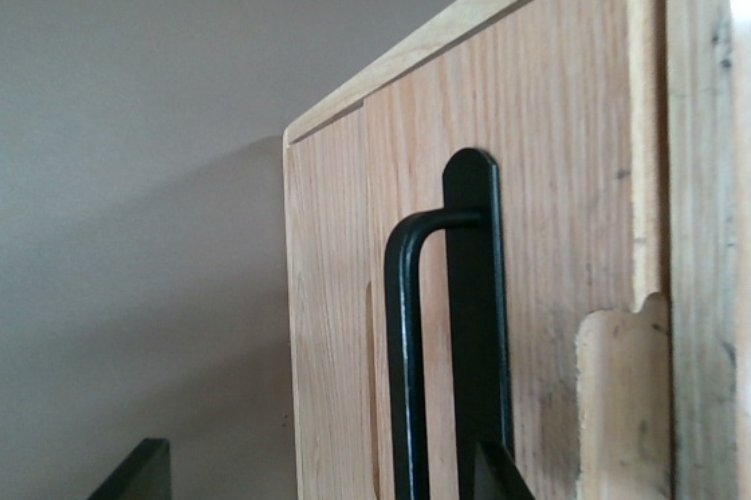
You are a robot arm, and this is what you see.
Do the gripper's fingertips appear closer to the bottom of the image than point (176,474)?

No.

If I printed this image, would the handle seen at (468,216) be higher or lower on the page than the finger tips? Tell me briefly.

The handle seen at (468,216) is higher in the image.

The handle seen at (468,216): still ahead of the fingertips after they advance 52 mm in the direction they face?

No

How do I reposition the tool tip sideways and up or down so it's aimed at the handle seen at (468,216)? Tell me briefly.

50 mm to the right and 63 mm up.

